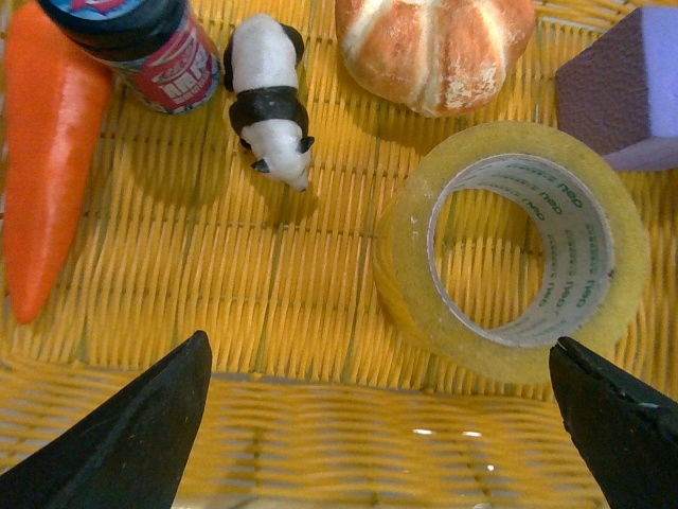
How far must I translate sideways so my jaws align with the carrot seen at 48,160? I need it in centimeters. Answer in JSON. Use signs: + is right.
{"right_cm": -13.4}
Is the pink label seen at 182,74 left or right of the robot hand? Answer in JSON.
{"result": "left"}
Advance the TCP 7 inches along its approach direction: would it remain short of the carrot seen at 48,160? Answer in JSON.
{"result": false}
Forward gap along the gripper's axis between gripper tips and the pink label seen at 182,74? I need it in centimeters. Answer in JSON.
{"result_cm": 11.9}
